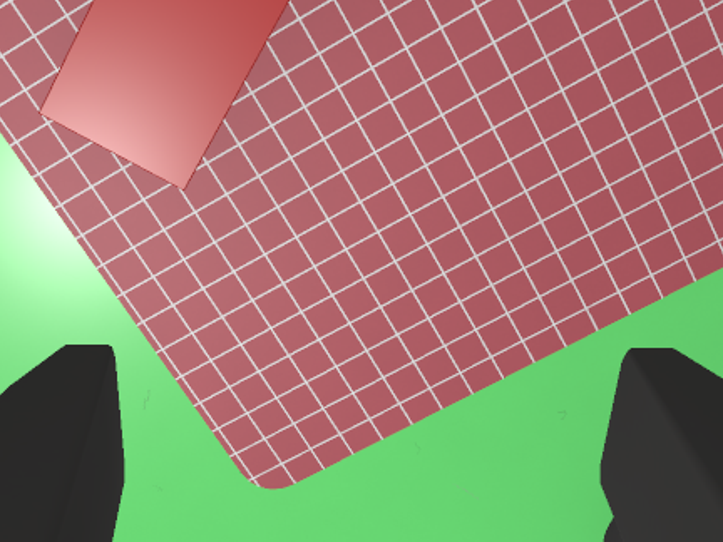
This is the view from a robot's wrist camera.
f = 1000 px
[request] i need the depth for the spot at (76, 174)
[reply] 21.7 cm
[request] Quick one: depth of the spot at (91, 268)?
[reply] 22.5 cm
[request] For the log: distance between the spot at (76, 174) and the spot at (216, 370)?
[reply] 5.7 cm
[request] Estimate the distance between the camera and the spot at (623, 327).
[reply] 24.0 cm
